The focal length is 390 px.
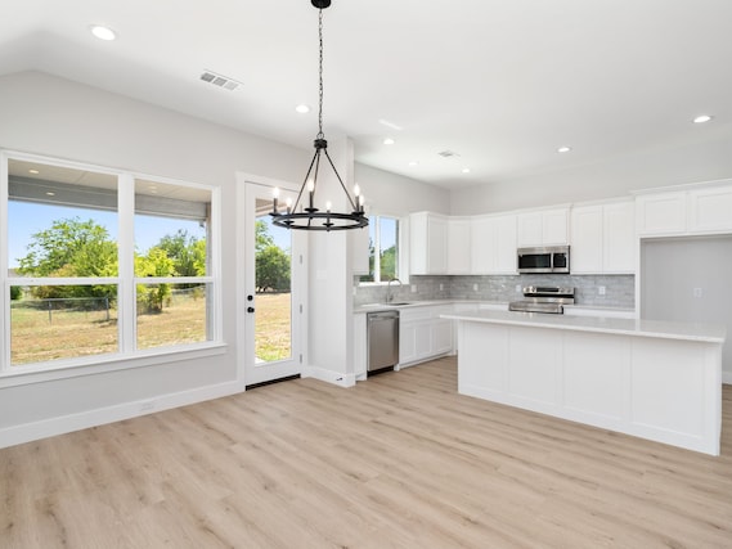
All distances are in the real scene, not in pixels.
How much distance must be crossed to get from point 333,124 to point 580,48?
7.97 feet

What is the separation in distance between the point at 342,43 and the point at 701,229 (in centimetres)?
467

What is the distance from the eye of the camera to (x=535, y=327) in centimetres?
382

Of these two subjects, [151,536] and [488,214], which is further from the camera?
[488,214]

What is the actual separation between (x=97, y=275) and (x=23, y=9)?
2065mm

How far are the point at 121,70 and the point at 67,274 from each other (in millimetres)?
1815

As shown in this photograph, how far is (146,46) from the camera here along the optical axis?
9.32ft

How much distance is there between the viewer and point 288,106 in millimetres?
3853

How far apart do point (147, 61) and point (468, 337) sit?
3995mm

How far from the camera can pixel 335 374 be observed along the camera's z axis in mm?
4883

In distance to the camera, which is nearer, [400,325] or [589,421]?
[589,421]

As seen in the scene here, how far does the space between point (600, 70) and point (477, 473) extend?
3.31 meters

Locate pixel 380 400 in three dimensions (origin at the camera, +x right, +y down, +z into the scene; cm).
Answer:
(15, 138, 426)

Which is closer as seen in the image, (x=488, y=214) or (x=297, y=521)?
(x=297, y=521)

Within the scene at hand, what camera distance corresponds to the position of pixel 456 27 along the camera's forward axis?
265 cm

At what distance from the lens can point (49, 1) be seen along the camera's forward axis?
2340 millimetres

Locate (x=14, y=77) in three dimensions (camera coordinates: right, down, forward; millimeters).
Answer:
(-2834, -1588, 3065)

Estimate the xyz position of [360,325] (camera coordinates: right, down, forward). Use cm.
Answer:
(-7, 67, 507)

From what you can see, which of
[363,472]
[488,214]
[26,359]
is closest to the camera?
[363,472]

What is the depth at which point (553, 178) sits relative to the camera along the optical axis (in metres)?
6.41

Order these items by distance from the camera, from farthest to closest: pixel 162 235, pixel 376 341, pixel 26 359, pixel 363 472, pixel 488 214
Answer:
pixel 488 214
pixel 376 341
pixel 162 235
pixel 26 359
pixel 363 472

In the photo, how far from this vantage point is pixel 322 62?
121 inches

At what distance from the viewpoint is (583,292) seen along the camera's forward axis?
601 centimetres
